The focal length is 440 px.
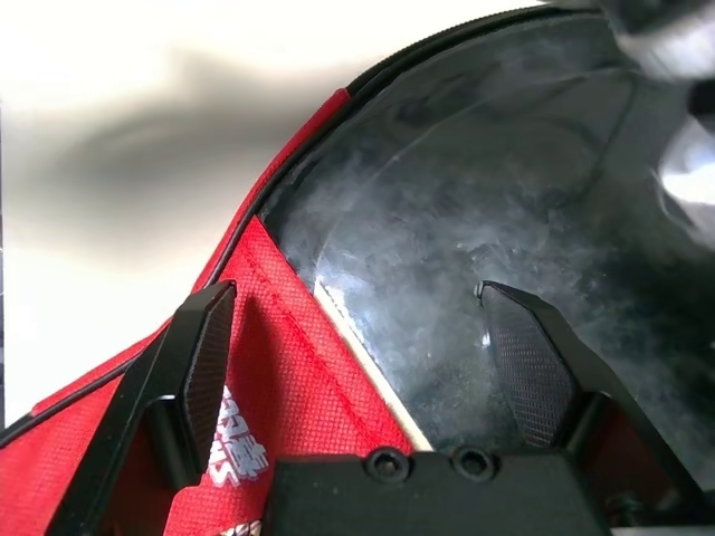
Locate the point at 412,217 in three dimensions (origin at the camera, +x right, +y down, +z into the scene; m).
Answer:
(0.022, -0.018, 0.155)

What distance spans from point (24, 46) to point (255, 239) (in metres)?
0.14

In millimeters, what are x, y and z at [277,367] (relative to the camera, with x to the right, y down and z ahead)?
(-24, 32, 142)

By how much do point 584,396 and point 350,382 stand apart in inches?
2.86

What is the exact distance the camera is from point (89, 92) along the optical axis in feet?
0.58

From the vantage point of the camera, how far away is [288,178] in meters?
0.16

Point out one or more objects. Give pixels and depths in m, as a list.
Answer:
- ping-pong paddle [458, 261]: 0.151 m
- red panel [301, 442]: 0.136 m

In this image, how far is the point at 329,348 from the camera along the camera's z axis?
14.1 cm

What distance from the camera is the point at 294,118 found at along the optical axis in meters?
0.16

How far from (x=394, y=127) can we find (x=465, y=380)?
0.302 feet

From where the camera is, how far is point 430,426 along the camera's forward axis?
140 mm

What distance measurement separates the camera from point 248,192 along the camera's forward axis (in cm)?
15.8

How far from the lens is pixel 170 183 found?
0.537ft

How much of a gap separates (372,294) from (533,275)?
5.5 cm

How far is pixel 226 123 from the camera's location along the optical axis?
0.543 ft
